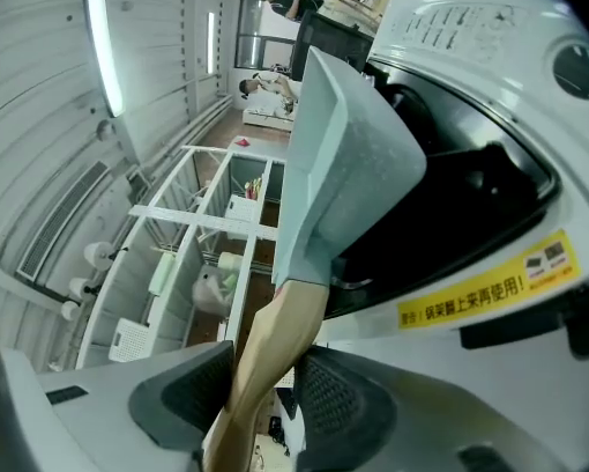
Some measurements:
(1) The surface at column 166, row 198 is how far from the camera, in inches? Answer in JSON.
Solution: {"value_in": 48.7}
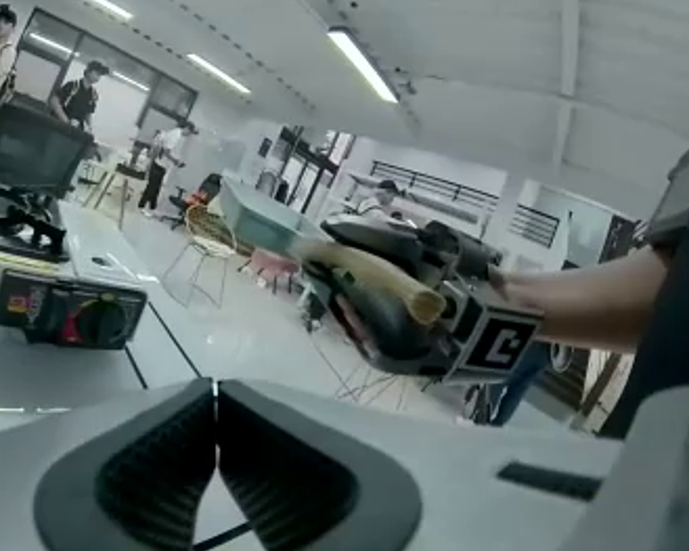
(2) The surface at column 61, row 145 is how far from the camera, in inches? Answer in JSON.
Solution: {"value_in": 38.3}
